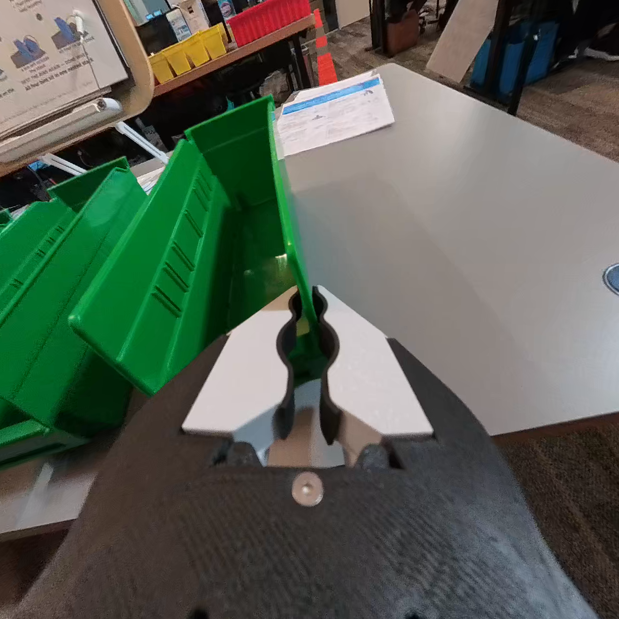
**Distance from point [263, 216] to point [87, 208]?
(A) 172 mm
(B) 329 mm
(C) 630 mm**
A

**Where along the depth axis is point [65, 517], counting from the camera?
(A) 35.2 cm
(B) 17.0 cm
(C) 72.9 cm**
B

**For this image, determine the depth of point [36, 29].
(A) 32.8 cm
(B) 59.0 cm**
A

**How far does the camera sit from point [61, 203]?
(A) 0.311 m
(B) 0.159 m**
A

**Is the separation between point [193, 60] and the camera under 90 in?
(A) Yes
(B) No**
A

